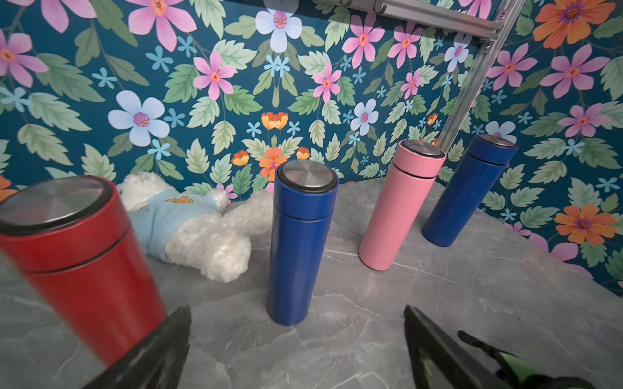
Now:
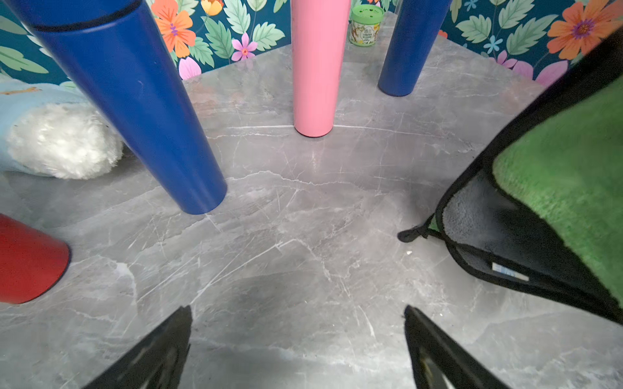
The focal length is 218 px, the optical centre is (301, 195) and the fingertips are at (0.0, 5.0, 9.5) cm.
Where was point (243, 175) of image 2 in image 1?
[321, 294]
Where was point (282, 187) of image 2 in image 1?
[355, 314]
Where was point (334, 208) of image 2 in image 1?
[403, 346]
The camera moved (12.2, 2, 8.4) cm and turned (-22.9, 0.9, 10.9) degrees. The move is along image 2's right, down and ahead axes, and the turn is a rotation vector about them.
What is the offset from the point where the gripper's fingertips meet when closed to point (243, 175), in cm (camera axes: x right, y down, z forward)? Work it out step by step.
Match in image 1: (321, 294)
Lens distortion: small
Without the rotation = (321, 294) rotated by (22.9, -0.9, -10.9) degrees = (325, 197)
Disparity in x = 325 - 243 = 82 px
Pixels from centre = 325 - 301 = 24 px
Depth = (focal length · move right - pixels from centre · move ahead) / disparity = (218 · 12.2 - 24 · 8.4) / 82 = (2659.6 - 201.6) / 82 = 2458 / 82 = 30.0 cm
Right of the camera ≈ -7.9 cm
Down from the camera ≈ -2.5 cm
Offset = (right, down, depth) - fingertips = (-7.9, -2.5, 30.0) - (0.0, 5.0, 9.5) = (-7.9, -7.5, 20.5) cm
Between the fingers? no
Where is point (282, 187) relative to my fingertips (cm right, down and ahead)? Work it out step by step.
Match in image 1: (355, 314)
Lens distortion: small
Without the rotation = (355, 314) rotated by (22.9, -0.9, -10.9) degrees = (357, 207)
Disparity in x = 357 - 282 = 75 px
Pixels from centre = 357 - 301 = 56 px
Depth = (focal length · move right - pixels from centre · move ahead) / disparity = (218 · 12.2 - 56 · 8.4) / 75 = (2659.6 - 470.4) / 75 = 2189.2 / 75 = 29.2 cm
Right of the camera ≈ -2.6 cm
Down from the camera ≈ -0.9 cm
Offset = (right, down, depth) - fingertips = (-2.6, -0.9, 29.2) - (0.0, 5.0, 9.5) = (-2.6, -5.9, 19.7) cm
Between the fingers? no
